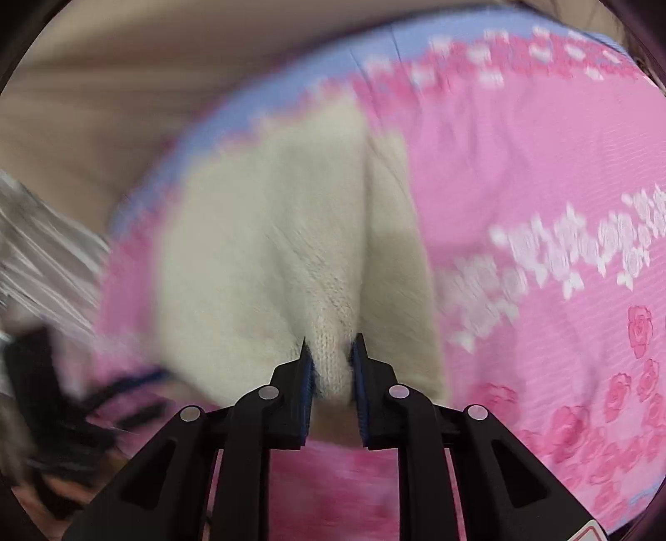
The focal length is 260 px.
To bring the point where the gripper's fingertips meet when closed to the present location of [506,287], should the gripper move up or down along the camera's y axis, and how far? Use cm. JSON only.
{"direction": "up", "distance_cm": 2.9}

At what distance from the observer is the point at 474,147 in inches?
6.18

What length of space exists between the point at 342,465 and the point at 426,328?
0.107 metres

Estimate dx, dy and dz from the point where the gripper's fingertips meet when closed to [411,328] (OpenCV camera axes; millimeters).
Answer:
(43, -6, 9)

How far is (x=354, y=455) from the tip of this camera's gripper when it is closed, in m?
0.081

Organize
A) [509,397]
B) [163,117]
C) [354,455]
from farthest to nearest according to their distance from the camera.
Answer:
[163,117] > [354,455] > [509,397]

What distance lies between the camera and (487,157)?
150 mm

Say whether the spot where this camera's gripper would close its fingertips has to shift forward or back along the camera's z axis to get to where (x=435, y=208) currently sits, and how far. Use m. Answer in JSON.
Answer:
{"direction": "forward", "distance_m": 0.030}

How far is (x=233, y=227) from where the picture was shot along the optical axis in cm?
23.0

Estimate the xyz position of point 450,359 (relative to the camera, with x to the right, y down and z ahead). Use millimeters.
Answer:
(65, 48, 128)

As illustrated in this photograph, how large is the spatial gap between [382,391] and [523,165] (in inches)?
7.07

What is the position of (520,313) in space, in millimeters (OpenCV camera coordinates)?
(106, 22, 117)

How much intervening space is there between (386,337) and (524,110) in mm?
226

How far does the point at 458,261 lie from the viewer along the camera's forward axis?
0.468 feet

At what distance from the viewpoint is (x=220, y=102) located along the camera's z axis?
43.5cm

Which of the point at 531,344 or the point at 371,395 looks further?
the point at 531,344

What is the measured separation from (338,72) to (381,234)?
26.9cm

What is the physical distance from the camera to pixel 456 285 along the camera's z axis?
0.139 m

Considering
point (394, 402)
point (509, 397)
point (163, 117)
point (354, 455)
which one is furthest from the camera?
point (163, 117)

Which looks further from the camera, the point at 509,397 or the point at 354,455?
the point at 354,455

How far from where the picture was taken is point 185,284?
0.233 m

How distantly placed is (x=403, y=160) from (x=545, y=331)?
159mm

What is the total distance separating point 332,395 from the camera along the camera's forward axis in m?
0.101

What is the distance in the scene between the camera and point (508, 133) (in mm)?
145

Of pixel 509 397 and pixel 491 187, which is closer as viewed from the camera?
pixel 509 397

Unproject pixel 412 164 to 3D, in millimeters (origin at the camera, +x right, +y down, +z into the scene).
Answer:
(60, -85, 177)

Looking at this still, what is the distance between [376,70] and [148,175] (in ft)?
2.150
